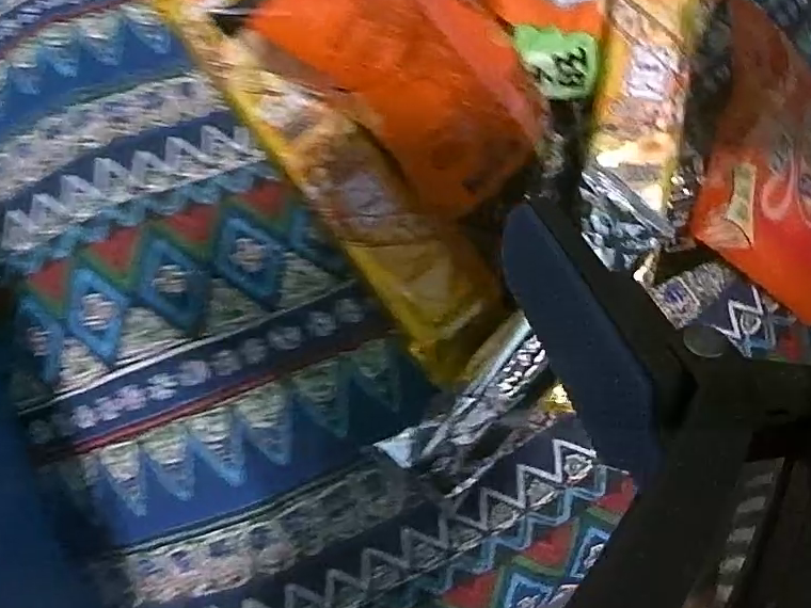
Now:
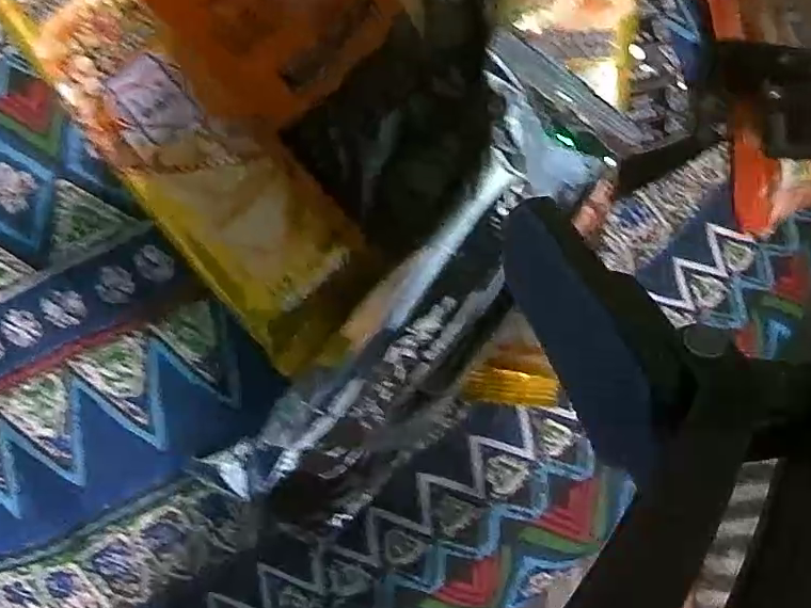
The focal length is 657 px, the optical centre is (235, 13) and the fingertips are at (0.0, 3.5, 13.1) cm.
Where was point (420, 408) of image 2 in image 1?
[522, 414]
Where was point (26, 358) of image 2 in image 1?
[256, 372]
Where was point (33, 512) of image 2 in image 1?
[248, 483]
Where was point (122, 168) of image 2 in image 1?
[345, 241]
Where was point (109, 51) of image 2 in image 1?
[339, 165]
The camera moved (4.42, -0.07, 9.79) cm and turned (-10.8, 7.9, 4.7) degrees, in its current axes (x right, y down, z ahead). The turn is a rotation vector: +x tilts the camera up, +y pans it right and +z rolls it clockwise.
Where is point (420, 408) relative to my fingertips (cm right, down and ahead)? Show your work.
Match in image 1: (522, 414)
Lens distortion: too large to triangulate
Depth ≈ 13.1 cm
Right of the camera ≈ 4.4 cm
Down from the camera ≈ 9.4 cm
From the fingertips = (right, down, depth) - fingertips = (4.4, 9.4, 13.1) - (0.0, 3.5, 13.1) = (4.4, 5.9, 0.0) cm
Between the fingers? no
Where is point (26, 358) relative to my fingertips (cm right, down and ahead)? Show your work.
Match in image 1: (256, 372)
Lens distortion: too large to triangulate
Depth ≈ 16.5 cm
Right of the camera ≈ -6.1 cm
Down from the camera ≈ 10.1 cm
From the fingertips = (right, down, depth) - fingertips = (-6.1, 10.1, 16.5) - (0.0, 3.5, 13.1) = (-6.1, 6.6, 3.4) cm
Between the fingers? no
